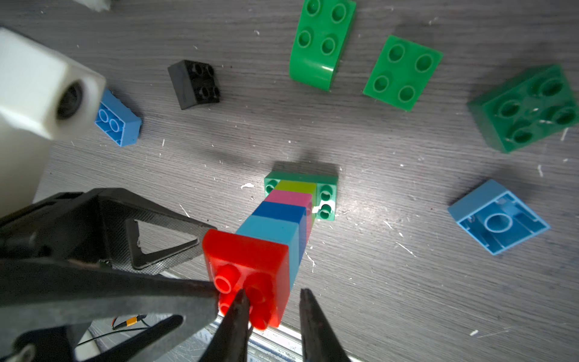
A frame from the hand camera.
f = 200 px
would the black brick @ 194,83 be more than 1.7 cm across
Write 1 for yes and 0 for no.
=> 1
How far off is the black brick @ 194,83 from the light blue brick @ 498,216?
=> Approximately 23.5 cm.
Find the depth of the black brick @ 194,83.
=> Approximately 16.4 cm.
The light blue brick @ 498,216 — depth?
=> Approximately 13.3 cm.
